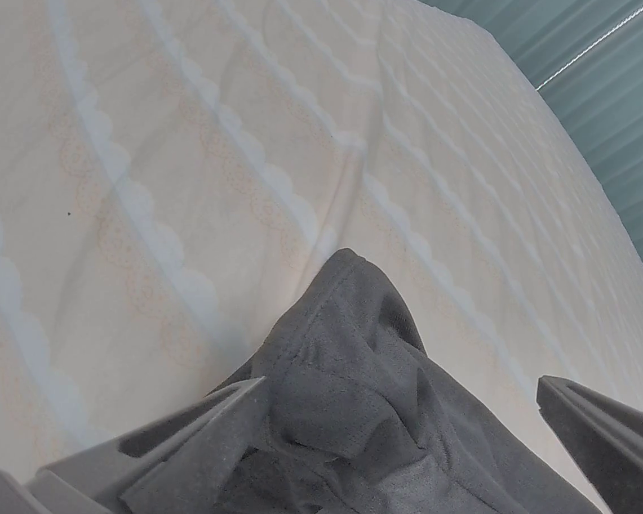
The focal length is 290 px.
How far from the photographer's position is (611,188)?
95.1 cm

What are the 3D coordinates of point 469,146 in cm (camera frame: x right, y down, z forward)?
(17.9, -14.0, 31.8)

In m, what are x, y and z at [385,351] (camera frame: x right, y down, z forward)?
(0.035, 0.055, 0.162)

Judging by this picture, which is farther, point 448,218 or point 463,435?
point 448,218

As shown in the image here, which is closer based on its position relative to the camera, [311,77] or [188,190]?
[188,190]

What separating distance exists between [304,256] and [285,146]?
0.268 ft

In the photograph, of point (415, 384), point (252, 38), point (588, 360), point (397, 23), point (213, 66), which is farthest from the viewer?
point (397, 23)

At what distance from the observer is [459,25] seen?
620 mm

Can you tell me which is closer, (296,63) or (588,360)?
(296,63)

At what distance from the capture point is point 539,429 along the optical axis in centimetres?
19.7

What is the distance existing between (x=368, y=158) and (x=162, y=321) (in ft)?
0.597

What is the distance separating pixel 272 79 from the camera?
8.68 inches

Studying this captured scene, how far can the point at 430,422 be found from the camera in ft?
0.502

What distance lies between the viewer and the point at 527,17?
2.791ft

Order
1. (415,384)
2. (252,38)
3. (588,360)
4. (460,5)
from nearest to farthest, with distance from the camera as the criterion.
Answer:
1. (415,384)
2. (252,38)
3. (588,360)
4. (460,5)

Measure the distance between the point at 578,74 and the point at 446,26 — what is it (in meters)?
0.898

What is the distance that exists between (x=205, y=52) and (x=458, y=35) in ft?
2.203

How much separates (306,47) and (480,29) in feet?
3.187

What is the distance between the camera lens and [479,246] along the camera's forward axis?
0.818 ft

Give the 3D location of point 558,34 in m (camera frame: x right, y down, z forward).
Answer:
(0.975, -1.004, 0.790)

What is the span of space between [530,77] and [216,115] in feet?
4.909

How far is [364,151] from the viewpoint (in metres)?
0.225

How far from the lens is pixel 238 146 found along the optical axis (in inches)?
7.21
